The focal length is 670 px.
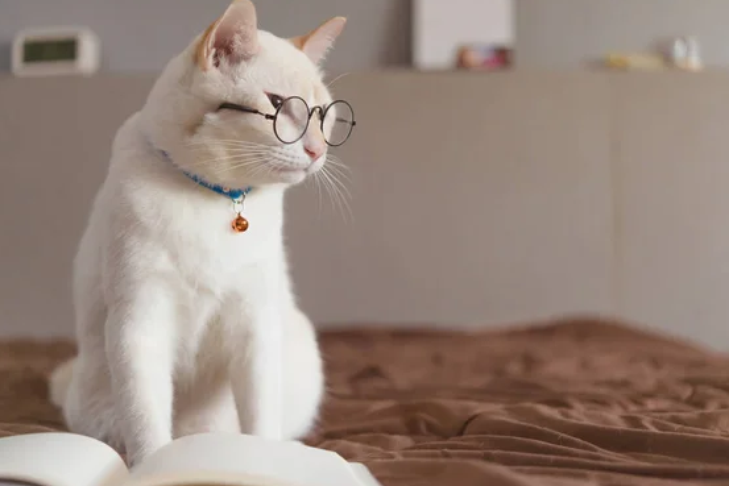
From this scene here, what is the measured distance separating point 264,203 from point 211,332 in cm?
19

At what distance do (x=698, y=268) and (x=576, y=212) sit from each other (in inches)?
18.6

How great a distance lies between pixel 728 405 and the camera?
1053mm

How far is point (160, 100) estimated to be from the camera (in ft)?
2.85

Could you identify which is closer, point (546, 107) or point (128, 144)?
point (128, 144)

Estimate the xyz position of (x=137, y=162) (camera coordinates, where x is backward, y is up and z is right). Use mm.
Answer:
(-864, 103, -290)

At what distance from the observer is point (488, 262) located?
232 cm

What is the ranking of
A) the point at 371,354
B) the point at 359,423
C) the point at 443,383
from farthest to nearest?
the point at 371,354 → the point at 443,383 → the point at 359,423

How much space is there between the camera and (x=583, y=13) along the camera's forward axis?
248 cm

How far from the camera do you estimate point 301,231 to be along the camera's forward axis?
7.55ft

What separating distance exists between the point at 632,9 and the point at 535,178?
770 millimetres

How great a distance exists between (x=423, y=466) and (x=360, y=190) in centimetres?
165

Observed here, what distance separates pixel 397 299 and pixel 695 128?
1.20 meters

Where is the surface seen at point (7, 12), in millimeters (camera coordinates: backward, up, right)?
(-2457, 837, -1296)

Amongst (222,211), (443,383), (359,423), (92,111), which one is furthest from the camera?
(92,111)

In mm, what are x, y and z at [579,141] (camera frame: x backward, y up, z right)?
(-2336, 354, 750)

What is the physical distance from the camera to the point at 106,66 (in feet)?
8.04

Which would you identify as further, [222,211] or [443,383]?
[443,383]

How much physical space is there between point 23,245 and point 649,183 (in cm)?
217

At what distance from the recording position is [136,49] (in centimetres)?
246

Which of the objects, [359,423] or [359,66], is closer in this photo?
[359,423]

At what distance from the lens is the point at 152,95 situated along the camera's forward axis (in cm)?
90

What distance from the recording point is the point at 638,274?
7.68 feet
